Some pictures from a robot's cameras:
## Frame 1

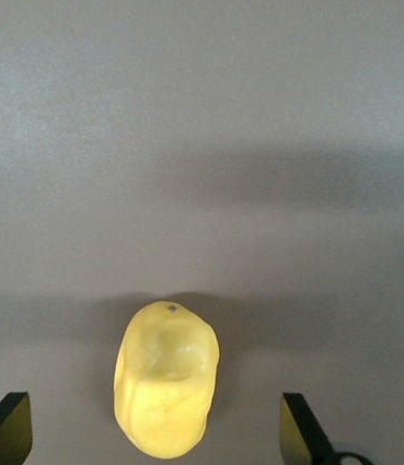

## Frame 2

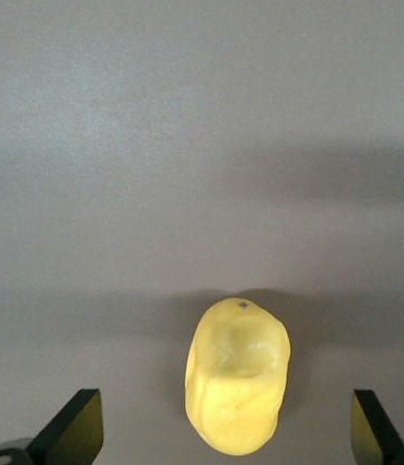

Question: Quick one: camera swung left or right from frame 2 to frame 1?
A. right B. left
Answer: A

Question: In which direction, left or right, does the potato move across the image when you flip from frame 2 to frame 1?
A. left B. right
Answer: A

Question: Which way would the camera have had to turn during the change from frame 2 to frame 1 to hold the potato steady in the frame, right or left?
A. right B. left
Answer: B

